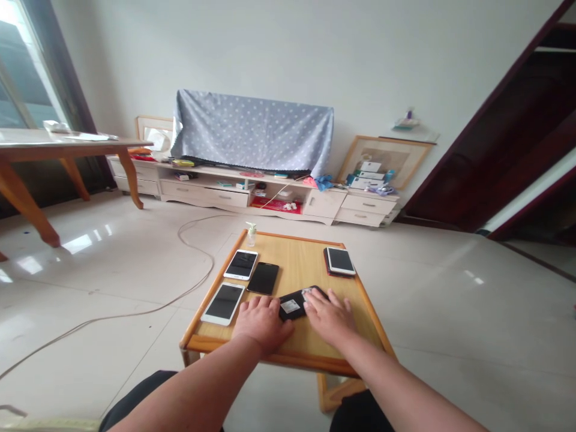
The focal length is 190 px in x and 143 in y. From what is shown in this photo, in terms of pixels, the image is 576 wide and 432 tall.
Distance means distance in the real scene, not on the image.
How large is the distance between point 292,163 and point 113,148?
1396mm

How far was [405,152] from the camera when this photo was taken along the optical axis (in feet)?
6.907

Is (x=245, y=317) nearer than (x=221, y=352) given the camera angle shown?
No

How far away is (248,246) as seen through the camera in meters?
0.692

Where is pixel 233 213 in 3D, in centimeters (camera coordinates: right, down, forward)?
(-57.4, -3.8, 191.2)

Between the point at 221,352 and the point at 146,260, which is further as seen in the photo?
the point at 146,260

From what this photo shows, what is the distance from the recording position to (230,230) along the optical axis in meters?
1.613

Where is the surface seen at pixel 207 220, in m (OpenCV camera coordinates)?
(-0.790, 0.057, 1.763)

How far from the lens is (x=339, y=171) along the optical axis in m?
2.216

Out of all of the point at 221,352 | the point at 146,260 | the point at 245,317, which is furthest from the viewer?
the point at 146,260

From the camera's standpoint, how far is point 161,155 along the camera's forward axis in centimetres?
187.1

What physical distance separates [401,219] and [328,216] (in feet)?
3.502

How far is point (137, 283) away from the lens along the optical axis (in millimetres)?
950

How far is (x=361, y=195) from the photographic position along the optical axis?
188.1cm

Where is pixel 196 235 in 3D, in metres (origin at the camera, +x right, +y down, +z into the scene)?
(-0.770, 0.211, 1.512)

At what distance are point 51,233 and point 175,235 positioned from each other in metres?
0.753

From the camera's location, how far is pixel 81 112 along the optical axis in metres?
1.658

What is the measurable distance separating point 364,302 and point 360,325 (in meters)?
0.086

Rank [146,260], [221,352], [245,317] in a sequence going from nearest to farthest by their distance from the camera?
[221,352]
[245,317]
[146,260]

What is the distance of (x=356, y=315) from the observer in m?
0.486

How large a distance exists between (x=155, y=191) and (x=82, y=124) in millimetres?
1055

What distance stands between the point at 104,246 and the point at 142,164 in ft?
3.604
